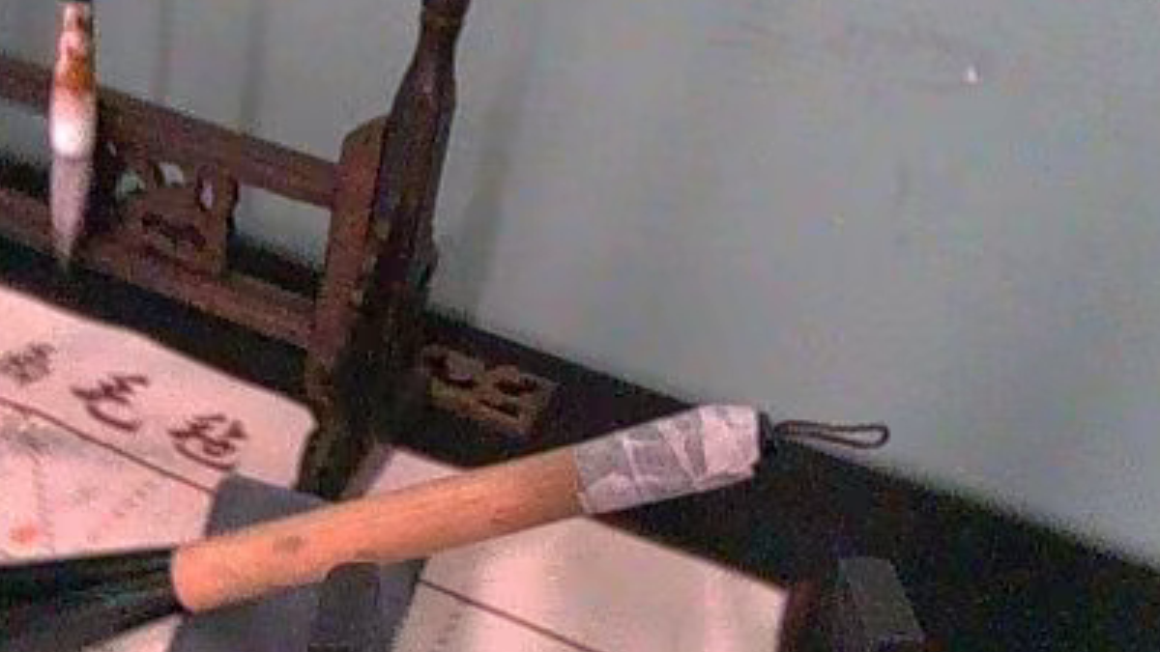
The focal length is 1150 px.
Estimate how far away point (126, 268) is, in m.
0.349
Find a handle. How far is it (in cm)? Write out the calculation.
Position in the image: (703, 450)
Edges: (174, 589), (757, 435)
Size in the image = √((757 - 174)² + (589 - 435)²) = 603 px
Actual size ≈ 11.5 cm
Depth = focal length × actual size / size in the image = 1150 × 11.5 / 603 = 21.9 cm
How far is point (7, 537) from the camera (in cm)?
31.4
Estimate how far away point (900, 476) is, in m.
0.447
